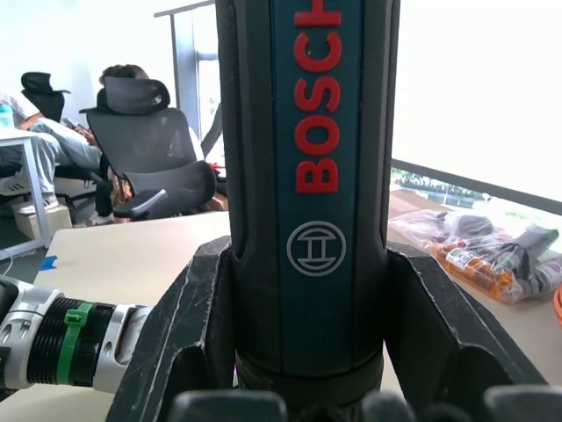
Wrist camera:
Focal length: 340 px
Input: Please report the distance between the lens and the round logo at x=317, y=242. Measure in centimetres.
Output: About 6.6 cm.
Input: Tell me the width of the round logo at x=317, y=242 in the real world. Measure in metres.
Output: Just about 0.012 m.
